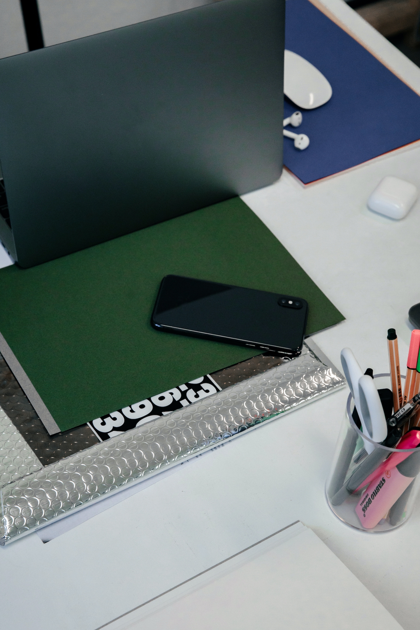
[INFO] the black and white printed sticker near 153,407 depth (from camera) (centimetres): 79.9
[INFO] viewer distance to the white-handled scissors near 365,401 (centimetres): 64.9
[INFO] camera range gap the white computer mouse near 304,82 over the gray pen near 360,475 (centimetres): 35.3
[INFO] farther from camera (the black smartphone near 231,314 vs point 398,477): black smartphone near 231,314
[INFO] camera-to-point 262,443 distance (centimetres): 78.3
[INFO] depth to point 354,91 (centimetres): 107.1
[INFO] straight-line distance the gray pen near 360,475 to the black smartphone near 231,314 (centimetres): 21.4
